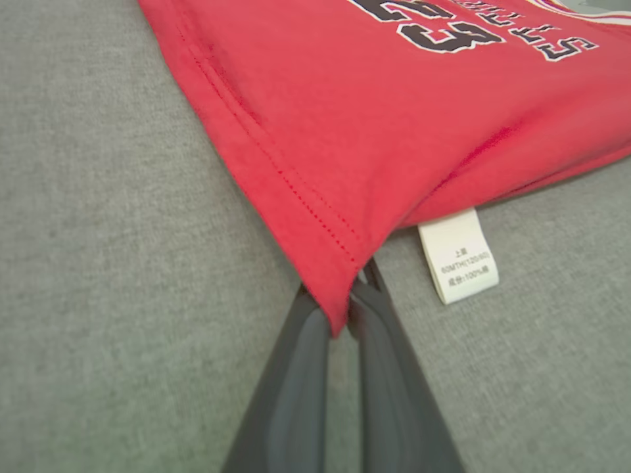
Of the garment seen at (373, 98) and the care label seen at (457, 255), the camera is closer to the care label.
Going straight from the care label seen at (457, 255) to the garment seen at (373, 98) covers 79 millimeters.
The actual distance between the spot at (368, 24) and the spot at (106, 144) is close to 156 millimeters.
